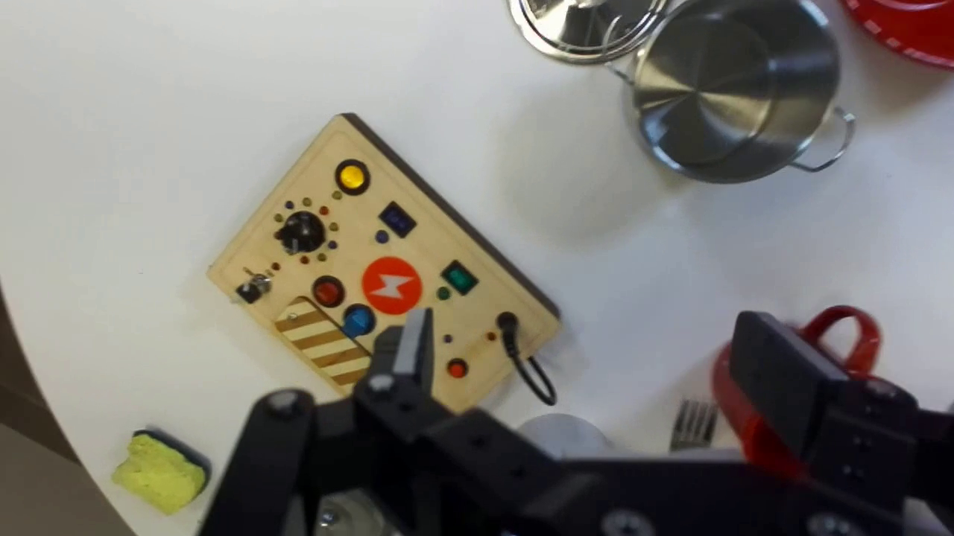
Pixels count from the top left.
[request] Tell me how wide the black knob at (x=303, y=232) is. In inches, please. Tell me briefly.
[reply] Edge to edge, the black knob at (x=303, y=232) spans 1.2 inches.
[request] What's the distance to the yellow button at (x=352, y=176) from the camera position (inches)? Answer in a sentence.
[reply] From where the picture was taken, the yellow button at (x=352, y=176) is about 13.3 inches away.
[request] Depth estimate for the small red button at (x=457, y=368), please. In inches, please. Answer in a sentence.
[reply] The scene depth at the small red button at (x=457, y=368) is 14.3 inches.
